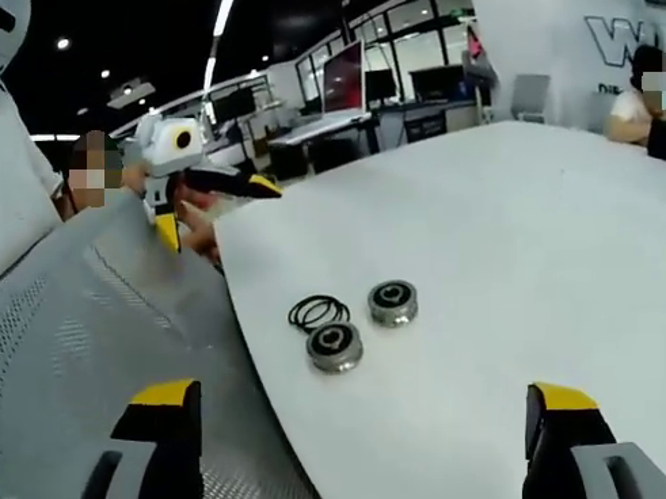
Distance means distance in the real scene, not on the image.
d(the point at (x=555, y=305), the point at (x=118, y=250)) ... 43.5 centimeters
farther object (the point at (x=400, y=29) | the point at (x=118, y=250)) ... The point at (x=400, y=29)
farther item, the point at (x=491, y=458) vs the point at (x=555, y=305) ... The point at (x=555, y=305)
deeper of the point at (x=270, y=442) and the point at (x=521, y=58) ... The point at (x=521, y=58)
the point at (x=503, y=266) depth (from camera) ... 24.6 centimeters
dist the point at (x=503, y=266) to the point at (x=270, y=442) ... 26.0 centimeters
